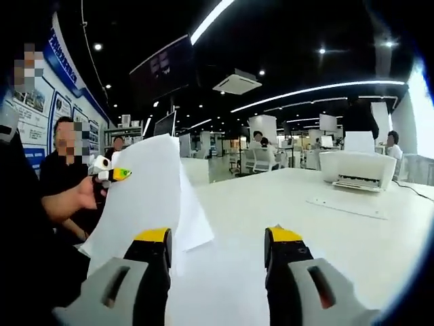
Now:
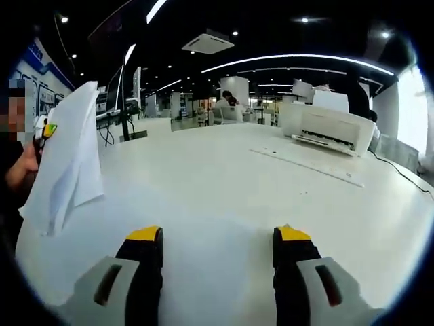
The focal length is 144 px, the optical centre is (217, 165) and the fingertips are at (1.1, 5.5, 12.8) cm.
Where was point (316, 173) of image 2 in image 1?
[354, 216]
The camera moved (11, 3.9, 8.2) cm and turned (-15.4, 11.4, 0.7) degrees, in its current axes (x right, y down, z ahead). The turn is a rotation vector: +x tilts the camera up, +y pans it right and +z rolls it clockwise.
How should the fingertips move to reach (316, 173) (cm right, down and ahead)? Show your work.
Match in image 1: (354, 216)
Lens distortion: too large to triangulate
Depth ≈ 23.8 cm
Right of the camera ≈ 19.9 cm
Down from the camera ≈ 1.6 cm
Offset = (right, down, depth) - fingertips = (19.9, 1.6, 23.8) - (1.1, 5.5, 12.8) = (18.8, -3.9, 11.0) cm
If I closed now, would that point be between the fingertips? no
